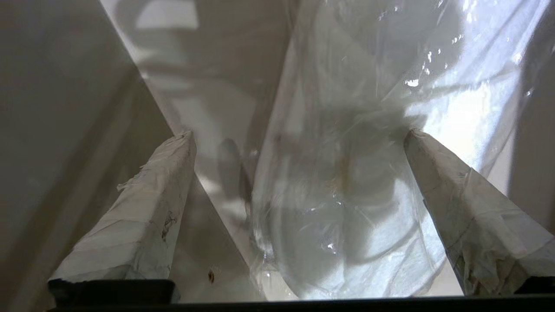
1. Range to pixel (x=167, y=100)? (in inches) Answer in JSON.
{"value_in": 5.9}
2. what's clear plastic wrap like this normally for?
It keeps the item inside clean and protected while leaving it visible.
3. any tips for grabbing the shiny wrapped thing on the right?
pinch gently, the film is slippery
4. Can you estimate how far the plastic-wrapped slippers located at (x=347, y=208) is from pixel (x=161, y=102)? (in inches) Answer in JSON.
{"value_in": 4.4}
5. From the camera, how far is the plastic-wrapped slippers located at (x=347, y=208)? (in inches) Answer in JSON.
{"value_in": 5.6}
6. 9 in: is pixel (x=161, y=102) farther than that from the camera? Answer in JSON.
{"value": false}
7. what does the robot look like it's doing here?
picking up a packaged item
